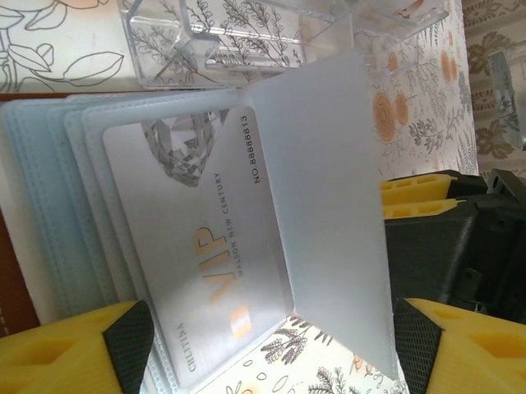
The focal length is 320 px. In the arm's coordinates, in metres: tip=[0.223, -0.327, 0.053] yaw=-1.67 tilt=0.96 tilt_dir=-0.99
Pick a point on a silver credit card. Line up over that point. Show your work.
Silver credit card: at (197, 263)
Where the gripper would land: (217, 302)
Gap right in the picture ≈ -0.008 m
Gap up in the picture ≈ 0.014 m
Picture right, in the arm's axes = (cos(yaw), sin(yaw)) = (cos(-1.67), sin(-1.67)) = (-0.099, -0.995)
Picture up, in the arm's axes = (-sin(yaw), cos(yaw)) = (0.995, -0.099)
Move = gap right × picture right + gap up × picture up = -0.008 × (-0.099, -0.995) + 0.014 × (0.995, -0.099) = (0.015, 0.007) m
Goal = tip + move = (0.223, -0.327) + (0.015, 0.007) = (0.238, -0.320) m
Length of the move = √(0.015² + 0.007²) = 0.017 m
Lined up already (within 0.02 m)? 0.017 < 0.02, so yes
